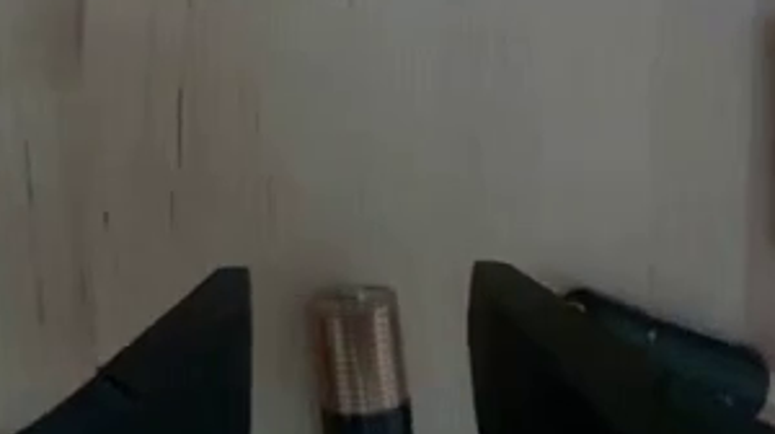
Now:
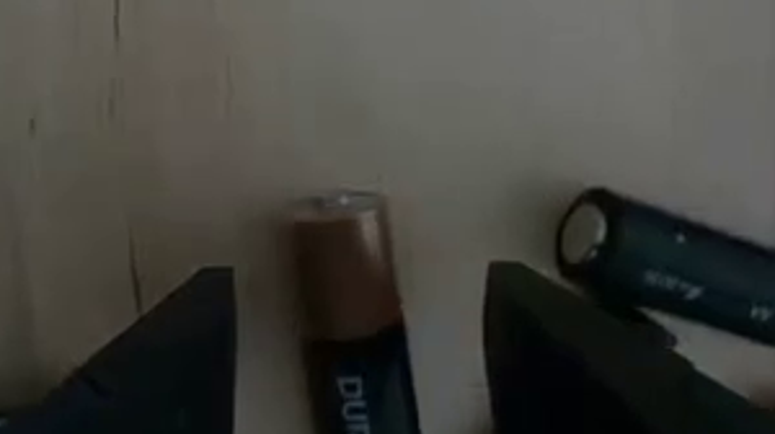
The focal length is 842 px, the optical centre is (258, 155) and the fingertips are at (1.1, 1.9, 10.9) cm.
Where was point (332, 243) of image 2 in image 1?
[350, 330]
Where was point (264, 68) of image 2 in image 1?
[300, 180]
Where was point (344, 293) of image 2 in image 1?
[358, 374]
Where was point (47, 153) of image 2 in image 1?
[117, 248]
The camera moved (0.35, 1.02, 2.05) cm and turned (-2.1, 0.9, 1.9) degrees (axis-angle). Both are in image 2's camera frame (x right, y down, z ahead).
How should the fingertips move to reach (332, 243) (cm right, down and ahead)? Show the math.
Match in image 1: (350, 330)
Lens distortion: small
With the camera's turn undone = (350, 330) rotated by (2.1, -0.9, -1.9) degrees = (341, 295)
Parallax in y = 295 − 243 = 52 px
Pixels from centre = 295 − 155 = 140 px
Depth = (focal length × move down − pixels from centre × move ahead) / parallax = (842 × 1.02 − 140 × 2.05) / 52 = (858.84 − 287) / 52 = 571.84 / 52 = 11.0 cm
Right of the camera = (x − centre x) × depth / focal length = (332 − 258) × 11.0 / 842 = 1.0 cm
Down from the camera = (y − centre y) × depth / focal length = (243 − 155) × 11.0 / 842 = 1.1 cm
Offset = (right, down, depth) − fingertips = (1.0, 1.1, 11.0) − (1.1, 1.9, 10.9) = (-0.1, -0.8, 0.1) cm
Between the fingers? yes
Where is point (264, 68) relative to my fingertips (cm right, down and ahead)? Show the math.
Match in image 1: (300, 180)
Lens distortion: small
With the camera's turn undone = (300, 180) rotated by (2.1, -0.9, -1.9) degrees = (287, 148)
Parallax in y = 148 − 68 = 80 px
Pixels from centre = 148 − 155 = -7 px
Depth = (focal length × move down − pixels from centre × move ahead) / parallax = (842 × 1.02 − (-7) × 2.05) / 80 = (858.84 − (-14.35)) / 80 = 873.19 / 80 = 10.9 cm
Right of the camera = (x − centre x) × depth / focal length = (264 − 258) × 10.9 / 842 = 0.1 cm
Down from the camera = (y − centre y) × depth / focal length = (68 − 155) × 10.9 / 842 = -1.1 cm
Offset = (right, down, depth) − fingertips = (0.1, -1.1, 10.9) − (1.1, 1.9, 10.9) = (-1.0, -3.0, 0.0) cm
Between the fingers? no
